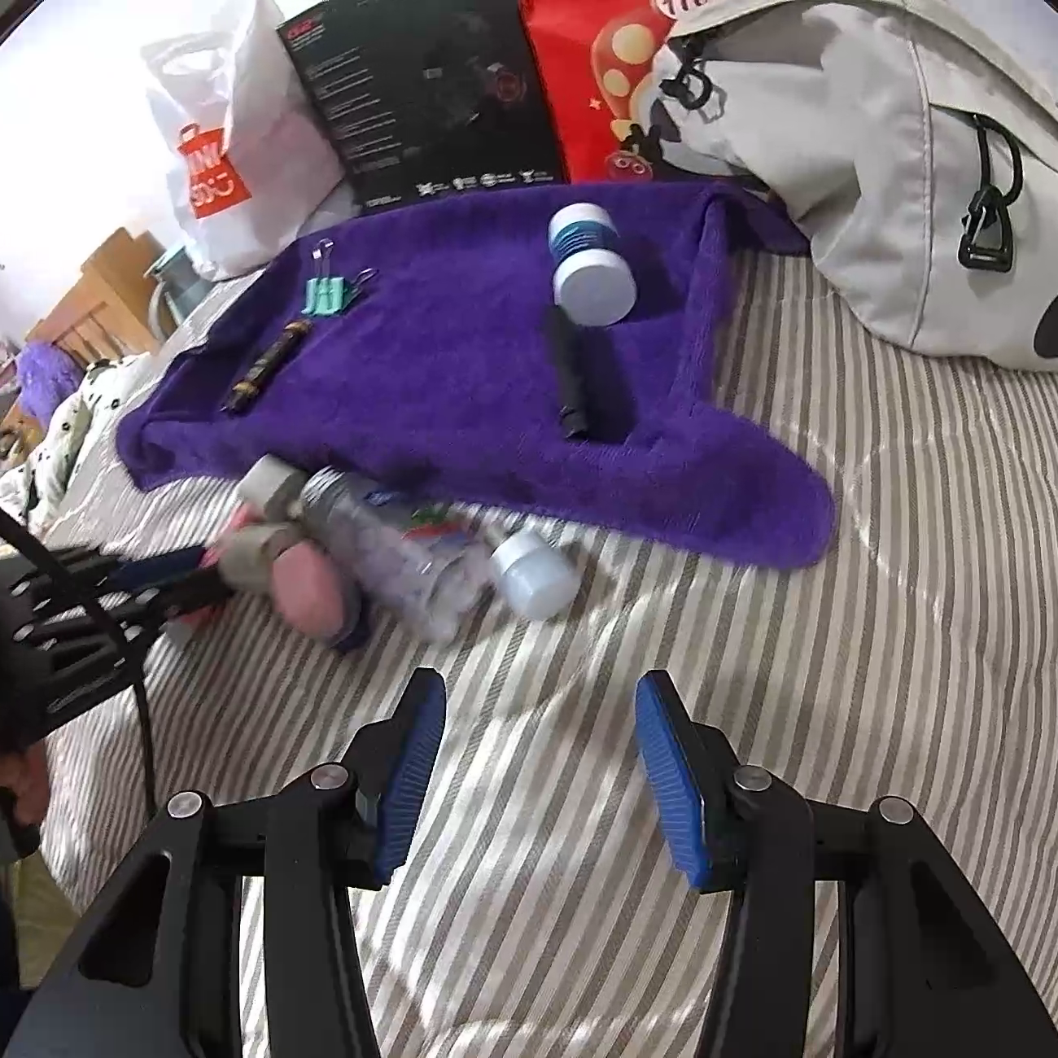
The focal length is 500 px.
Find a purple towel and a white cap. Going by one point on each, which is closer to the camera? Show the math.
Purple towel: pixel (429, 391), depth ≈ 22.5 cm
White cap: pixel (537, 582), depth ≈ 14.9 cm
Depths: 14.9 < 22.5
Closer to the camera: white cap
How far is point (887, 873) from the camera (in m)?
0.049
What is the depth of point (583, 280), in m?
0.195
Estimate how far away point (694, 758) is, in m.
0.083
